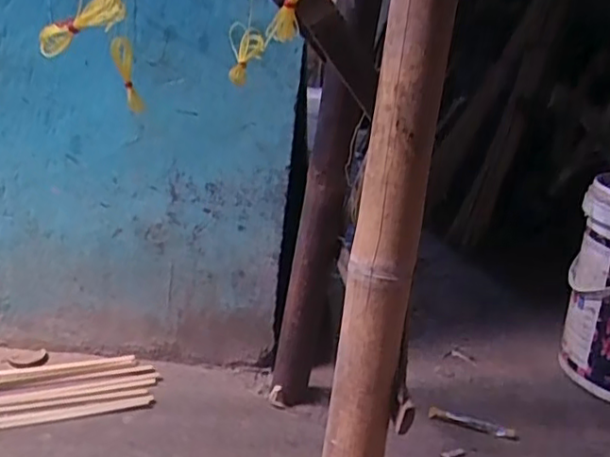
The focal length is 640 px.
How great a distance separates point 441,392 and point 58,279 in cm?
69.0

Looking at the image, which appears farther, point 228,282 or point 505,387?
point 505,387

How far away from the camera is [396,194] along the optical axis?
54.0cm

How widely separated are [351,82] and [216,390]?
0.651 metres

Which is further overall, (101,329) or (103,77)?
(101,329)

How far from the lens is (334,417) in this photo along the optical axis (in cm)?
59.8

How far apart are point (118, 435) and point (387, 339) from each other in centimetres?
51.8

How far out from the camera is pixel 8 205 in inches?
38.86

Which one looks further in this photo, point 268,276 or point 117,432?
point 268,276

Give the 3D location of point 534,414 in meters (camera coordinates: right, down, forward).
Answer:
(0.402, 0.324, 1.115)

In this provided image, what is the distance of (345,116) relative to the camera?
73.6 centimetres

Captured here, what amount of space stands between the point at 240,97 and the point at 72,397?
512 millimetres

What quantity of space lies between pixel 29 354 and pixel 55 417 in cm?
17.4

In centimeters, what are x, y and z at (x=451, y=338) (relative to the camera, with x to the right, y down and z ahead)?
(31.8, 23.9, 138.4)

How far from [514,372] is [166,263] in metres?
0.700

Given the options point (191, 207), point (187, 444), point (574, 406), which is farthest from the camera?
point (574, 406)

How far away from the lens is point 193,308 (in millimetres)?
1075

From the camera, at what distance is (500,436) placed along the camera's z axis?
1.031 metres

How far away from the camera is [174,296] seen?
41.89 inches

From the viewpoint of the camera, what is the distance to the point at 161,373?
41.79 inches

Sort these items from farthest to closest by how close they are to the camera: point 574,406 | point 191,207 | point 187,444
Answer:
point 574,406, point 191,207, point 187,444

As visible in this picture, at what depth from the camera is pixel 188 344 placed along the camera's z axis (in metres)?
1.090

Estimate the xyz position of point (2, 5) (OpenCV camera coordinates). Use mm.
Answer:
(-417, -308, 879)
